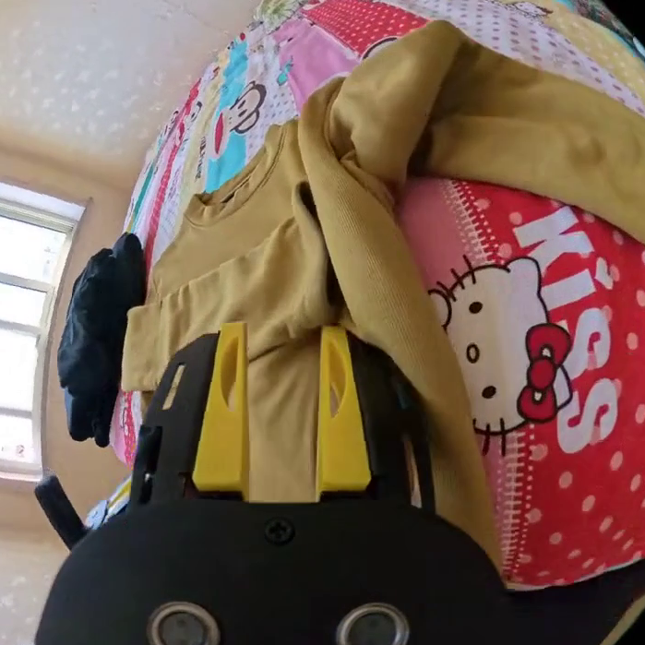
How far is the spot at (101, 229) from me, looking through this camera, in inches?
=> Somewhere near 48.5 inches.
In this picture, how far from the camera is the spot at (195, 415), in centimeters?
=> 6.9 centimeters.
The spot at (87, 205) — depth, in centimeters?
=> It's 116.2 centimeters away.
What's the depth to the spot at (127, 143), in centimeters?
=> The camera is 110.0 centimeters from the spot at (127, 143).
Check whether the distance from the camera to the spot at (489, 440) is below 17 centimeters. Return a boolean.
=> True
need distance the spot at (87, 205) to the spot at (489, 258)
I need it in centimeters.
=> About 208.7 centimeters apart.
